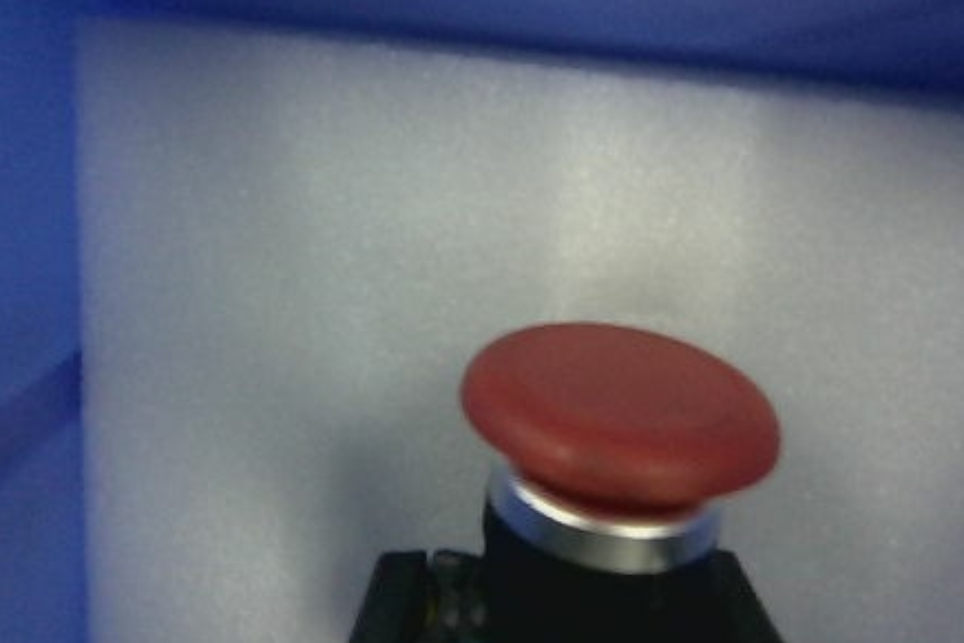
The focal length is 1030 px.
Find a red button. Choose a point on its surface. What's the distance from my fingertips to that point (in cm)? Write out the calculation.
Where the fingertips would meet: at (553, 613), depth ≈ 16.0 cm
Red button: at (629, 420), depth ≈ 13.2 cm
Forward = object depth - fingertip depth = 13.2 - 16.0 = -2.8 cm
Right of the fingertips ≈ 0.8 cm
Down from the fingertips ≈ -3.5 cm
Total distance = √(forward² + right² + down²) = √((-2.8)² + 0.8² + (-3.5)²) = 4.6 cm
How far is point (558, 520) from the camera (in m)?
0.13
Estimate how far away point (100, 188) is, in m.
0.15
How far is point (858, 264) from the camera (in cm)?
14.4
